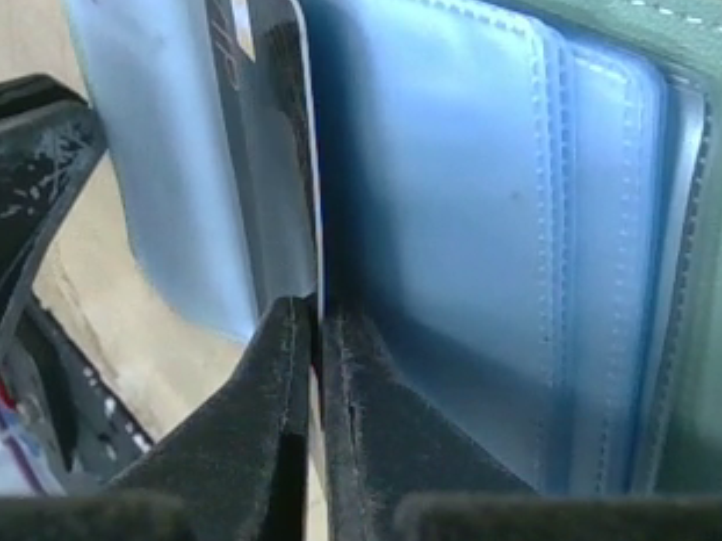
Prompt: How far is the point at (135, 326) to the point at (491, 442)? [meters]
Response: 0.175 meters

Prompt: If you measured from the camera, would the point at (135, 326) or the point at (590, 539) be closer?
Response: the point at (590, 539)

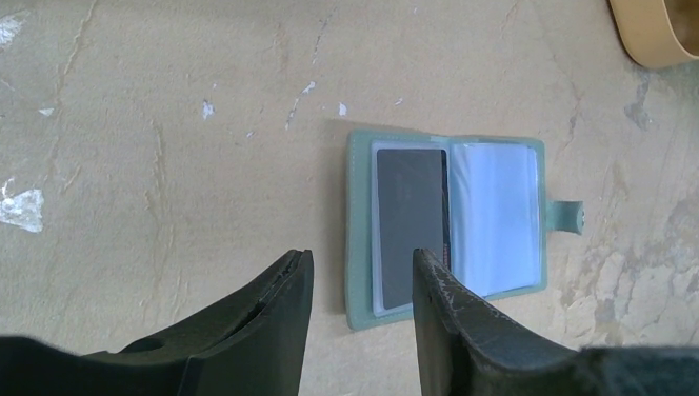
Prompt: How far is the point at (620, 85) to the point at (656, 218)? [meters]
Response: 0.118 meters

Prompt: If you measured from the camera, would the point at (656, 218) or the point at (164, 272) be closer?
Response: the point at (164, 272)

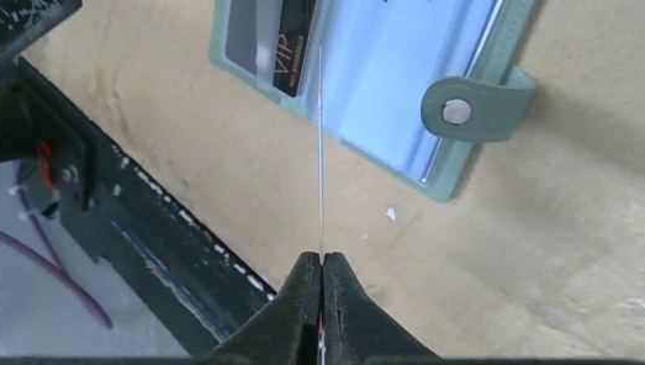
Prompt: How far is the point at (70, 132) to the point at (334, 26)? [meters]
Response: 0.282 meters

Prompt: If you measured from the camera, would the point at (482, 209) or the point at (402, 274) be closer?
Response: the point at (482, 209)

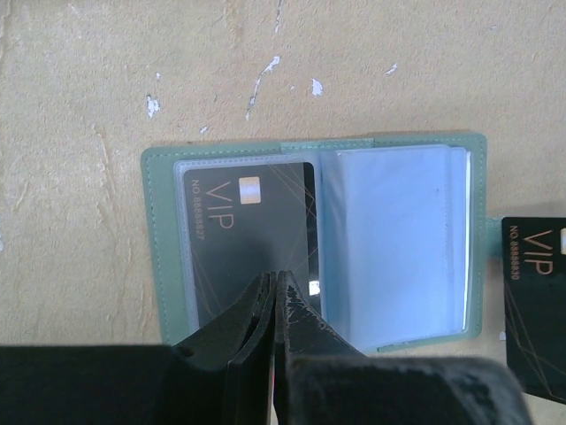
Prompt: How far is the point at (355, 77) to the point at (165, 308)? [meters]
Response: 0.134 meters

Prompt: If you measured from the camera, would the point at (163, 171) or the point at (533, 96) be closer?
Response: the point at (163, 171)

